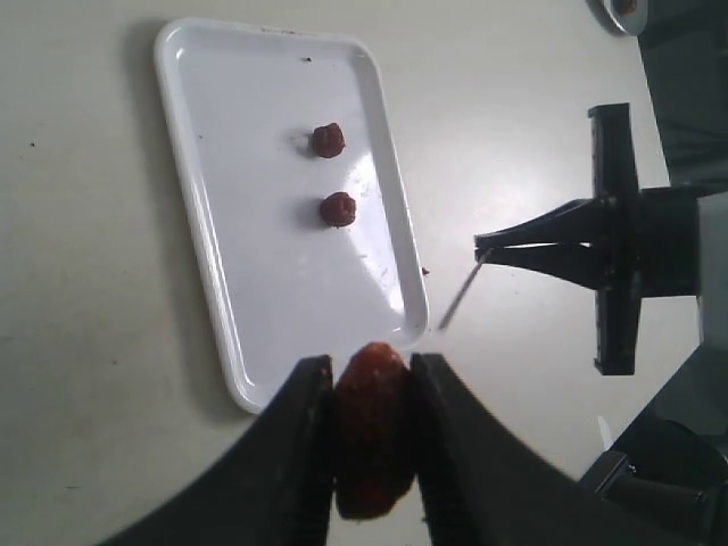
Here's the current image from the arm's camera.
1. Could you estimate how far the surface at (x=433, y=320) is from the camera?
Depth: 497 millimetres.
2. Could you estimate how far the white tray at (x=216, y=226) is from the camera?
Depth: 364 millimetres.
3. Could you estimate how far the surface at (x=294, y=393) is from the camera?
Depth: 98 millimetres.
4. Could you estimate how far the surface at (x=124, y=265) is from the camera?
Depth: 323 millimetres.
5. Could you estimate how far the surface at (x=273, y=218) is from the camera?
Depth: 394 millimetres.
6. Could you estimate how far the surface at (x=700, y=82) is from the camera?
Depth: 2465 millimetres.
